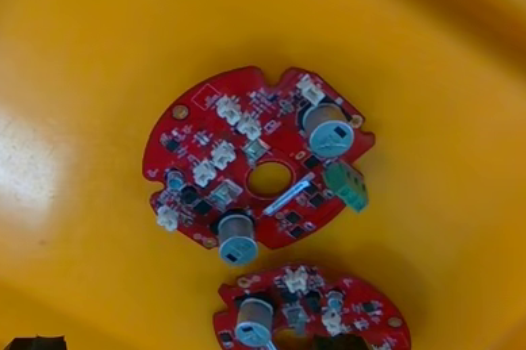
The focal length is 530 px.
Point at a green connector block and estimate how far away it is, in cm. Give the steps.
Location: (349, 185)
Edges: (327, 166), (367, 203)
Apparent size = √((367 − 327)² + (203 − 166)²) = 54 px
Real size ≈ 2.1 cm
Distance = focal length × real size ÷ apparent size = 530 × 2.1 ÷ 54 = 20.6 cm
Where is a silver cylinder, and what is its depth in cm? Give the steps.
Location: (237, 237)
Edges: (235, 213), (239, 263)
Apparent size = √((239 − 235)² + (263 − 213)²) = 50 px
Real size ≈ 2.0 cm
Distance = focal length × real size ÷ apparent size = 530 × 2.0 ÷ 50 = 21.2 cm
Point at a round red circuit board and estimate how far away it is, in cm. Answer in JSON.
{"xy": [304, 302], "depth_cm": 24.2}
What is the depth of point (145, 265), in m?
0.255
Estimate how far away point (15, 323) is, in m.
0.279
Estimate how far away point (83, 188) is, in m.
0.241
